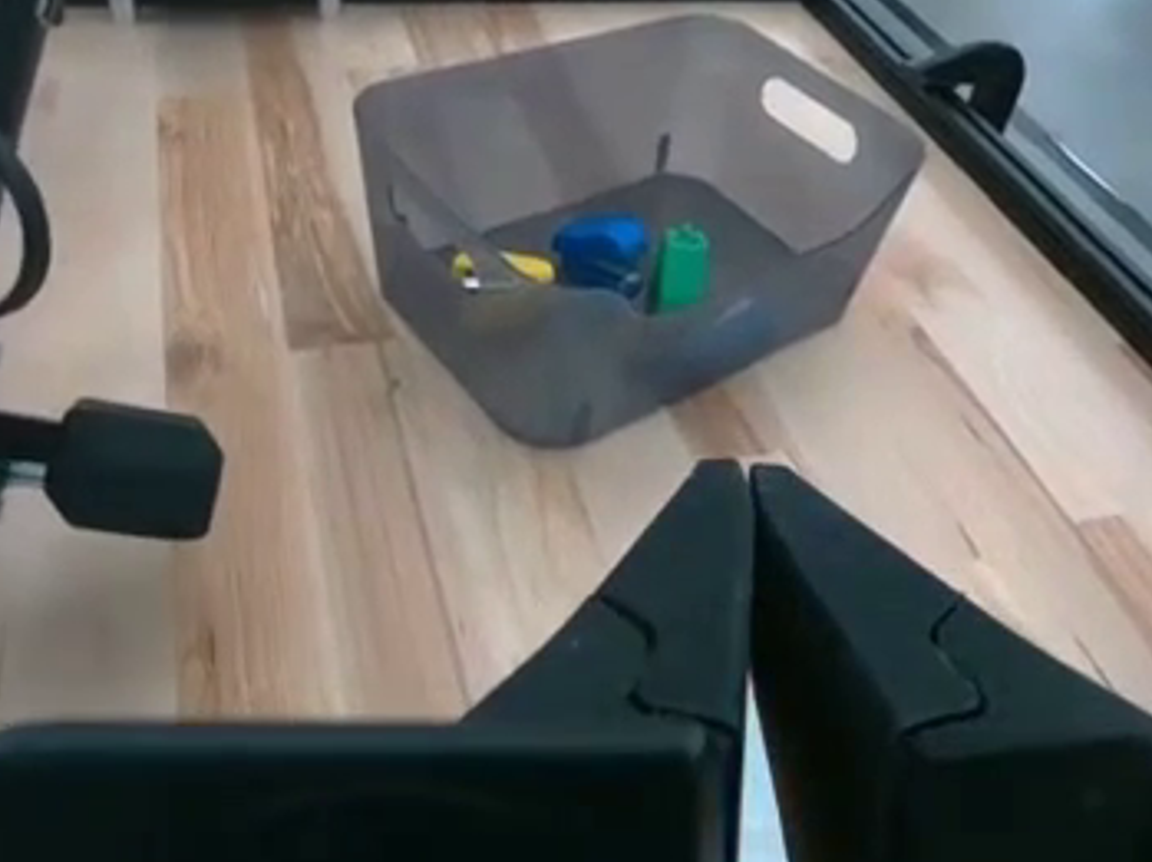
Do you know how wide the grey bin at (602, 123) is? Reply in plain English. The physical width of the grey bin at (602, 123) comes out to 0.218 m.
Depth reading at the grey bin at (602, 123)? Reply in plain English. Along the camera's viewing axis, the grey bin at (602, 123) is 0.489 m out.
